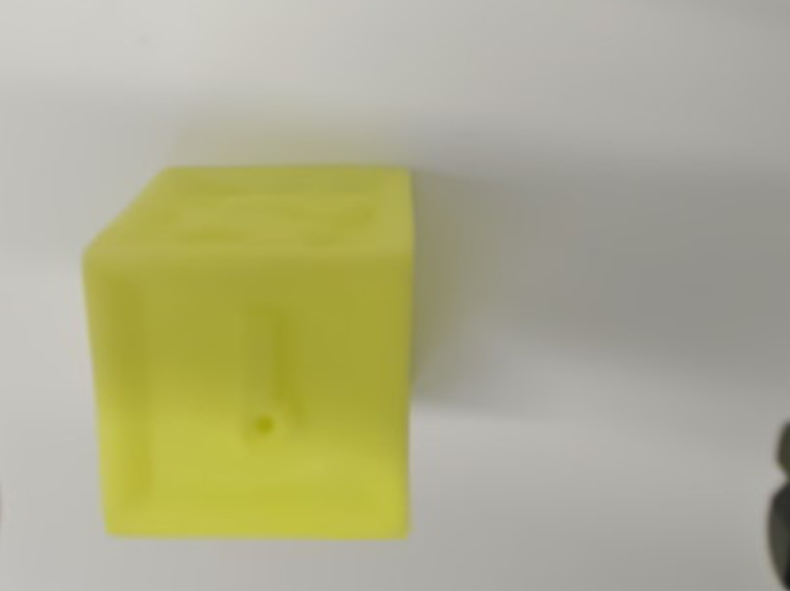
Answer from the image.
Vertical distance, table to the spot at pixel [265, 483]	4.9 centimeters
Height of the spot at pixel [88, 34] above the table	0.0 centimeters
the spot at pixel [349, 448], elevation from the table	5.0 centimeters
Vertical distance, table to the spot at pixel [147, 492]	4.9 centimeters
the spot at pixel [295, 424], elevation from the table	4.9 centimeters
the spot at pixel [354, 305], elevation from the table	5.0 centimeters
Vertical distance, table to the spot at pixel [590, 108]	0.0 centimeters
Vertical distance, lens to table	20.6 centimeters
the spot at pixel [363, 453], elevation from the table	5.0 centimeters
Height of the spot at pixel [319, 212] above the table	2.7 centimeters
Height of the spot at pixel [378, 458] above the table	5.0 centimeters
